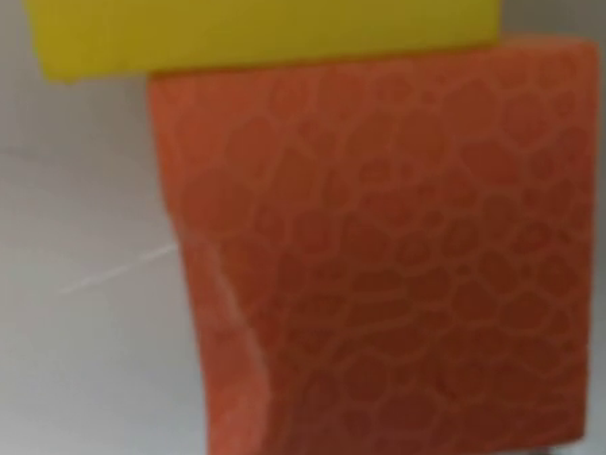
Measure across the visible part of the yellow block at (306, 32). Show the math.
Physical size ≈ 3.9 cm
Edge pixels: (31, 32), (497, 32)
Apparent size = 497 − 31 = 466 px
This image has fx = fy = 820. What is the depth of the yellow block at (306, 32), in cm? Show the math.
Distance from the camera = focal length × physical size ÷ apparent size = 820 × 3.9 ÷ 466 = 6.9 cm
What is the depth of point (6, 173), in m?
0.09
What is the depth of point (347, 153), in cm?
7.3
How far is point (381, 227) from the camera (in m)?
0.07
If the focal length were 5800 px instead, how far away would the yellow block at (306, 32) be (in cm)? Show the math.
Distance from the camera = focal length × physical size ÷ apparent size = 5800 × 3.9 ÷ 466 = 48.5 cm
